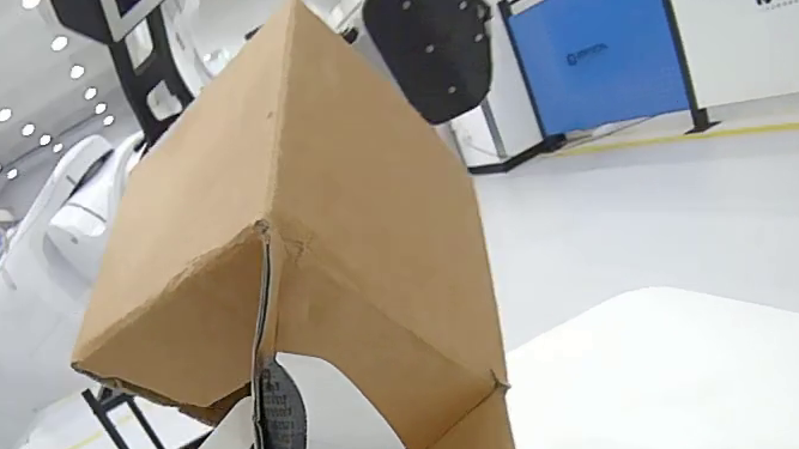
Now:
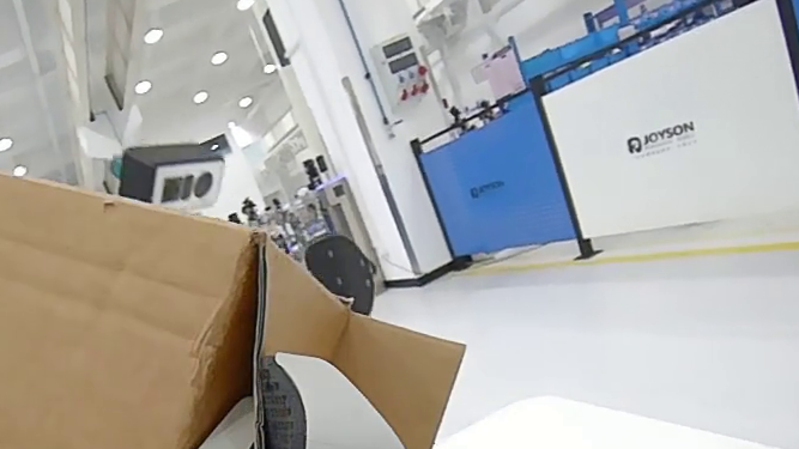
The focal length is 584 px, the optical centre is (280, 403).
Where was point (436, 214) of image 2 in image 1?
[526, 87]
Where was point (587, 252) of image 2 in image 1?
[702, 124]
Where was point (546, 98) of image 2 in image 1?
out of view
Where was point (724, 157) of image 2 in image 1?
out of view
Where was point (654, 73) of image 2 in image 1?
out of view
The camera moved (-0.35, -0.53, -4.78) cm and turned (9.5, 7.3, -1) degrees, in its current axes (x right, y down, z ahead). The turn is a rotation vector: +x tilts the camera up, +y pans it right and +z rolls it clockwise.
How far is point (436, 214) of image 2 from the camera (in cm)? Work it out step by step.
Match in image 1: (526, 87)
Lens distortion: too large to triangulate
Depth ~ 439.9 cm
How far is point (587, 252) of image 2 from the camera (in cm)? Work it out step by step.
Match in image 1: (702, 124)
Lens distortion: too large to triangulate
Depth ~ 346.5 cm
